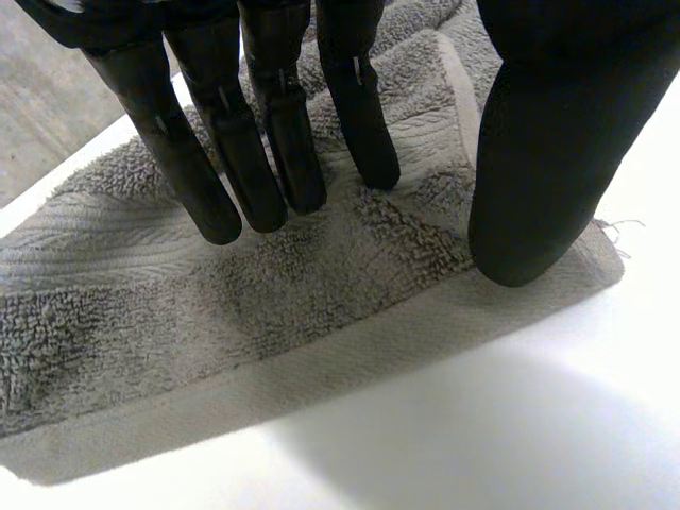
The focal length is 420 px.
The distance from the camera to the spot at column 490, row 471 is 10.7 cm.
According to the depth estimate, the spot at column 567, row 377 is 11.2 cm from the camera.
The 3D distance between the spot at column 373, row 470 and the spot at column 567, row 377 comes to 5.8 cm.
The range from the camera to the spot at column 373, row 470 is 11.3 cm.
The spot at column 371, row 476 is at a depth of 11.3 cm.
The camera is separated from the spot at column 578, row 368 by 11.3 cm.
